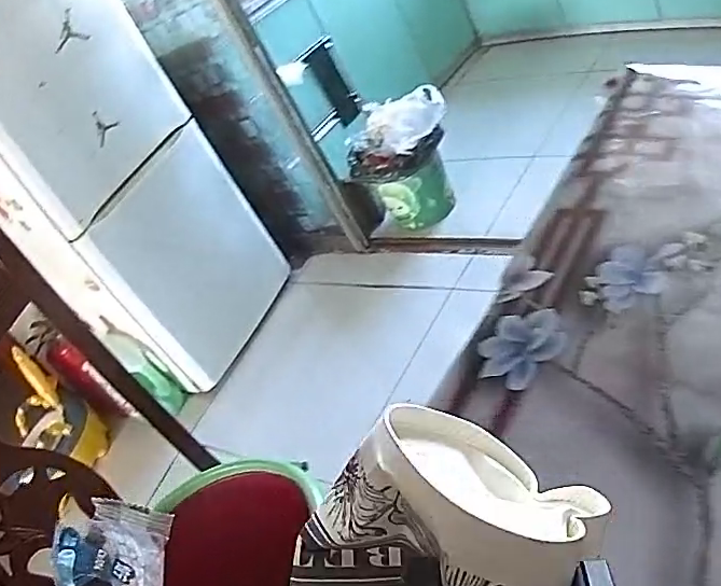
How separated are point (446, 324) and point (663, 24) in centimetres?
168.3

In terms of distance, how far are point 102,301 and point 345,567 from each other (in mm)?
1724

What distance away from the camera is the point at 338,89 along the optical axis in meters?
2.195

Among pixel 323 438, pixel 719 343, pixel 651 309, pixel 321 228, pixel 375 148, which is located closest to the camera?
pixel 719 343

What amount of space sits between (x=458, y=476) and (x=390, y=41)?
8.144ft

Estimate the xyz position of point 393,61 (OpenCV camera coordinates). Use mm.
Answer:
(95, -877, 2420)

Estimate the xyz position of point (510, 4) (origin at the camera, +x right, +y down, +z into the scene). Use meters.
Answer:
(0.577, -1.259, 2.629)

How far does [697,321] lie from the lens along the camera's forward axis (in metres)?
0.371

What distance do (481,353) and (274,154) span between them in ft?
5.310

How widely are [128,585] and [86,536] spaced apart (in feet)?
0.090

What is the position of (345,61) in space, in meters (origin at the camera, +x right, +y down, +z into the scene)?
(-0.078, -0.802, 2.222)

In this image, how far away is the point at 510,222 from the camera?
5.886ft

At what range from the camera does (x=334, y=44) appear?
2175 mm

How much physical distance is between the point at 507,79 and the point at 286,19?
944 mm

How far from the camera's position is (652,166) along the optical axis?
1.640ft

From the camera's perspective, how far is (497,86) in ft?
8.135

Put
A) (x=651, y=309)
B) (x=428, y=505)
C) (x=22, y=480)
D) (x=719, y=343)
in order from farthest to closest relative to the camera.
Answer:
(x=22, y=480)
(x=651, y=309)
(x=719, y=343)
(x=428, y=505)

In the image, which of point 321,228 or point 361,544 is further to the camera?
point 321,228

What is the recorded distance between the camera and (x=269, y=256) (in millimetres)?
1999

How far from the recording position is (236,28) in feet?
5.265

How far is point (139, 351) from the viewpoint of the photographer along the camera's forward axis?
1795 mm

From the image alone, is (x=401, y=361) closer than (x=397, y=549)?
No

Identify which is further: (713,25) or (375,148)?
(713,25)
